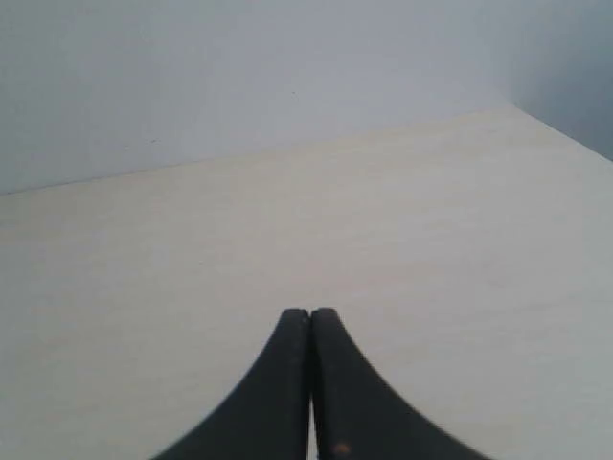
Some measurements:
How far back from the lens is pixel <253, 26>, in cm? Maybe 61.7 centimeters.
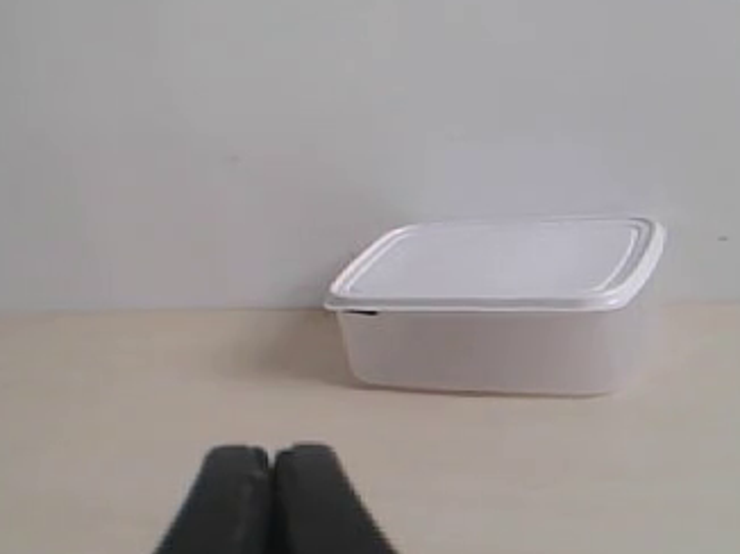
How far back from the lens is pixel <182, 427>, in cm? Maybe 69.5 centimeters.
